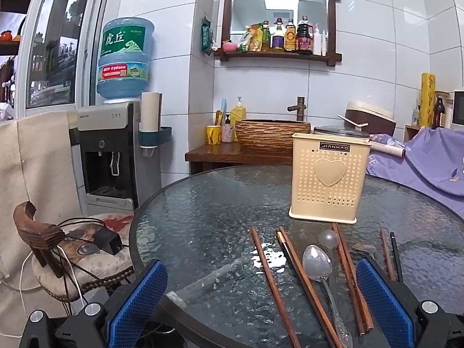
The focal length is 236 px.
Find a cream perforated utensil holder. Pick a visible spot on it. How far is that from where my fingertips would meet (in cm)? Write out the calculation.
Where the fingertips would meet: at (262, 252), depth ≈ 13.1 cm
Cream perforated utensil holder: at (328, 177), depth ≈ 41.2 cm
Forward = object depth − fingertip depth = 41.2 − 13.1 = 28.1 cm
Right of the fingertips ≈ 11.9 cm
Down from the fingertips ≈ -5.9 cm
Distance = √(forward² + right² + down²) = √(28.1² + 11.9² + (-5.9)²) = 31.1 cm
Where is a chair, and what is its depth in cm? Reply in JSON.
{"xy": [83, 252], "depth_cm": 43.1}
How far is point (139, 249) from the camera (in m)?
0.322
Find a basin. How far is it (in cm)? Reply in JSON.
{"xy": [273, 133], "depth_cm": 103.1}
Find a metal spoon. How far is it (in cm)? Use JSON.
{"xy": [319, 265], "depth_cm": 28.7}
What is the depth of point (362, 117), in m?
1.141
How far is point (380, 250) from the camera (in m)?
0.345
